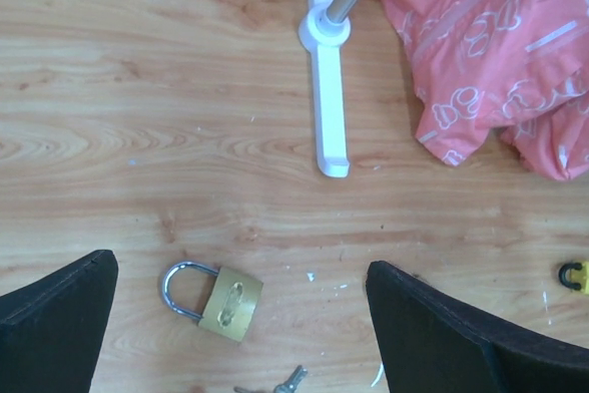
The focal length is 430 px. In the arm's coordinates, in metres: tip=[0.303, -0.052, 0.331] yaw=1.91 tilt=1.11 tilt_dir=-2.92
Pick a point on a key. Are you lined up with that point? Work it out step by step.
Key: at (282, 391)
Spot straight below the gripper: (172, 296)
Offset right in the picture ≈ 0.122 m
Offset up in the picture ≈ -0.096 m
Picture right, in the arm's axes = (cos(yaw), sin(yaw)) = (cos(1.91), sin(1.91)) = (-0.333, 0.943)
Picture up, in the arm's axes = (-sin(yaw), cos(yaw)) = (-0.943, -0.333)
Move = offset right × picture right + offset up × picture up = 0.122 × (-0.333, 0.943) + (-0.096) × (-0.943, -0.333) = (0.050, 0.147) m
Goal = tip + move = (0.303, -0.052) + (0.050, 0.147) = (0.353, 0.095) m
Length of the move = √(0.050² + 0.147²) = 0.155 m
Lined up (within 0.02 m)? 0.155 ≥ 0.02, so no
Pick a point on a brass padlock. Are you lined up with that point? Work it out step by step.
Brass padlock: at (235, 293)
Spot straight below the gripper: (172, 296)
Offset right in the picture ≈ 0.064 m
Offset up in the picture ≈ 0.004 m
Picture right, in the arm's axes = (cos(yaw), sin(yaw)) = (cos(1.91), sin(1.91)) = (-0.333, 0.943)
Picture up, in the arm's axes = (-sin(yaw), cos(yaw)) = (-0.943, -0.333)
Move = offset right × picture right + offset up × picture up = 0.064 × (-0.333, 0.943) + 0.004 × (-0.943, -0.333) = (-0.025, 0.059) m
Goal = tip + move = (0.303, -0.052) + (-0.025, 0.059) = (0.278, 0.007) m
Length of the move = √((-0.025)² + 0.059²) = 0.064 m
Lined up (within 0.02 m)? 0.064 ≥ 0.02, so no
